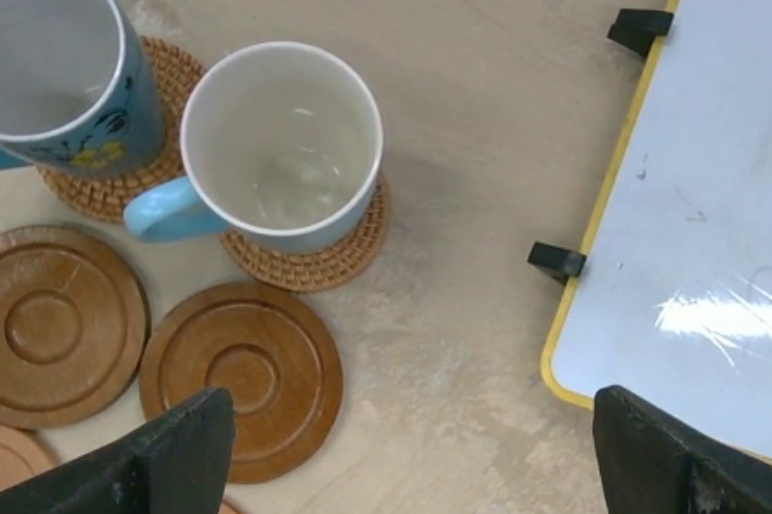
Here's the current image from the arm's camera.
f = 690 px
Question: How far must I translate sideways so my jaws align with the large light blue cup at (x=32, y=60)? Answer in a sentence.
Answer: To be in line with the large light blue cup at (x=32, y=60), the fingertips should slide 185 mm left.

Question: Fingertips to the woven coaster at (x=98, y=199), what's the distance? Answer in a sentence.
Answer: The separation between the fingertips and the woven coaster at (x=98, y=199) measures 299 mm.

Question: How far in the gripper's pointing direction does the large light blue cup at (x=32, y=60) lie beyond the fingertips? Answer in a sentence.
Answer: Ignoring sideways offset, the large light blue cup at (x=32, y=60) is ahead of the fingertips along the gripper's axis by 224 mm.

